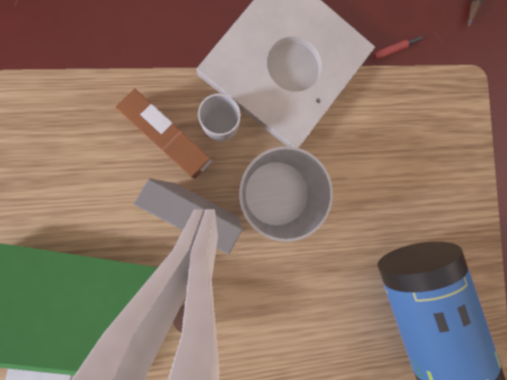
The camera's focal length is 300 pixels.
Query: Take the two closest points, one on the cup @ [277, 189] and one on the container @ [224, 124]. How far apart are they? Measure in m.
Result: 0.029
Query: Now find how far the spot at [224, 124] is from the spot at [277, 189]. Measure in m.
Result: 0.077
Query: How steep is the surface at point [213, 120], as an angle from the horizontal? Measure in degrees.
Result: 0
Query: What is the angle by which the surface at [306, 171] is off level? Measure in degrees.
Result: 81
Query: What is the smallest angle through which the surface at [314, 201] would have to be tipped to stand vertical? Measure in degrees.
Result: 8
